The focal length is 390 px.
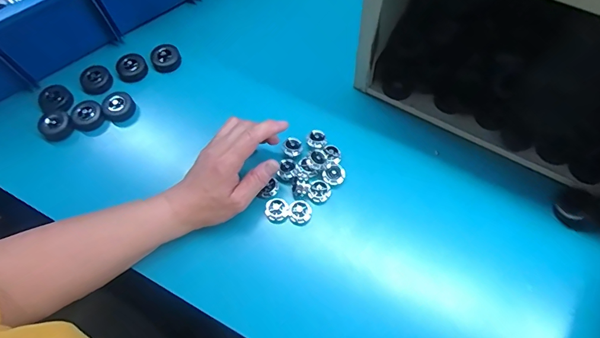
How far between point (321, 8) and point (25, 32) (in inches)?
15.38

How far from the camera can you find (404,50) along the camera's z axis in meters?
0.465

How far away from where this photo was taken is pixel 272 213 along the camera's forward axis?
17.15 inches

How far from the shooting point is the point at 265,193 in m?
0.445

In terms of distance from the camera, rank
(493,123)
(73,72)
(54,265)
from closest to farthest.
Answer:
(54,265) → (493,123) → (73,72)

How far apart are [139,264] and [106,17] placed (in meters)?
0.339

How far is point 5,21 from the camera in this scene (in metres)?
0.459

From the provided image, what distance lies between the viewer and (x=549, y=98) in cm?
41.5

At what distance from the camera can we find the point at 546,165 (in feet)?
1.436

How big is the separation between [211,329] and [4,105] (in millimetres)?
447

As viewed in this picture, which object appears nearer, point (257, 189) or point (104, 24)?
point (257, 189)

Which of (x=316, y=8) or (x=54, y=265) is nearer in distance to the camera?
(x=54, y=265)

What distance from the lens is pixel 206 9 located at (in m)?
0.593

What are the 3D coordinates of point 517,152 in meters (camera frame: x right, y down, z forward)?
(0.250, -0.019, 0.449)

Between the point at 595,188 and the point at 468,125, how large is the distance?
14.6 cm

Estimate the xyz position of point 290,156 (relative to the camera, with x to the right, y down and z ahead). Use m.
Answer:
(-0.011, -0.014, 0.461)

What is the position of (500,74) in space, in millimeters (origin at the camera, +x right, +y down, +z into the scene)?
(222, -105, 433)

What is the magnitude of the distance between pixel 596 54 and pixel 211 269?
461 millimetres

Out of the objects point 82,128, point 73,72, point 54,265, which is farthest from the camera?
point 73,72

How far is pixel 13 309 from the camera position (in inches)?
14.68

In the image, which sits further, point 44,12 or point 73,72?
point 73,72

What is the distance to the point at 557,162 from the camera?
17.02 inches

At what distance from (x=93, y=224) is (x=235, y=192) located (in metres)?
0.146
